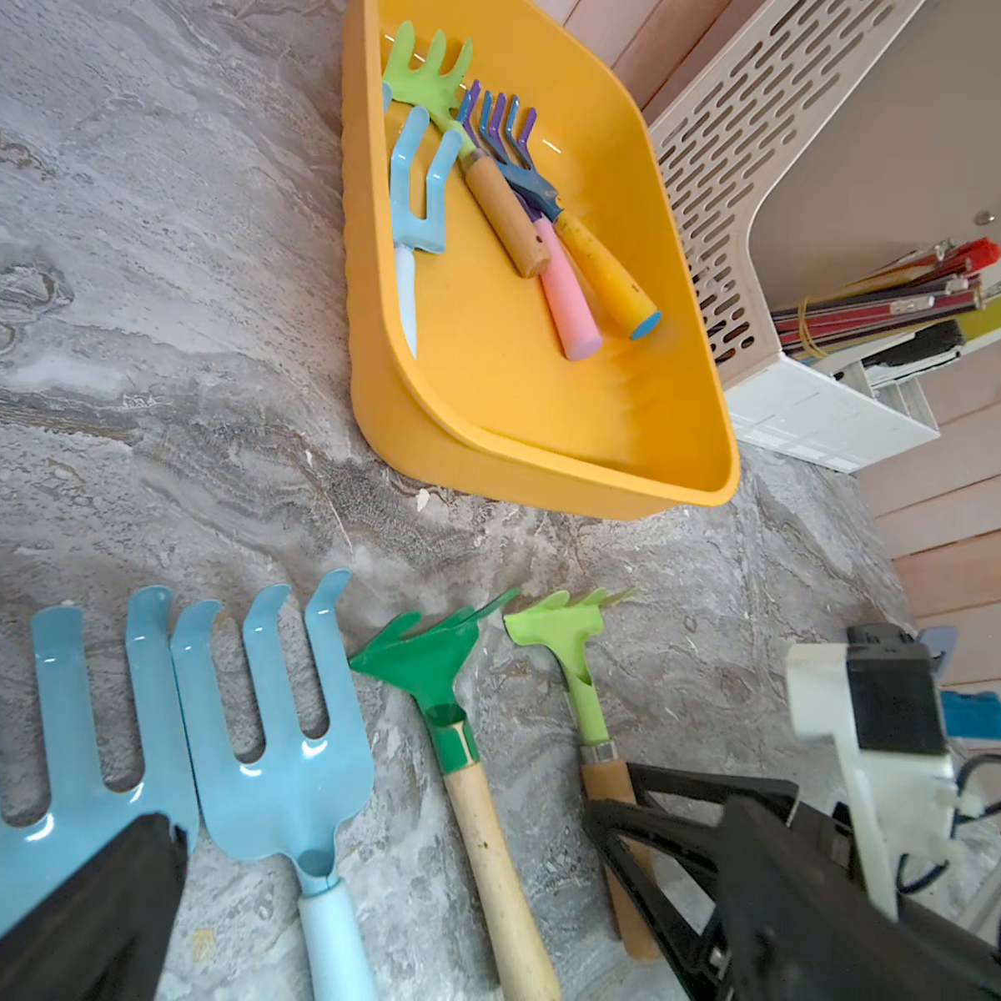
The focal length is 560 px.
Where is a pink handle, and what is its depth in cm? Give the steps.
Location: (568, 304)
Endpoints: (536, 218), (586, 357)
Size in pixels = √((586 − 536)² + (357 − 218)²) = 148 px
Real size ≈ 10.2 cm
Distance = focal length × real size ÷ size in pixels = 560 × 10.2 ÷ 148 = 38.6 cm
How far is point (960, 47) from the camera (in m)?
0.340
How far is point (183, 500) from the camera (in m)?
0.223
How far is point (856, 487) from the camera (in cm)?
62.1
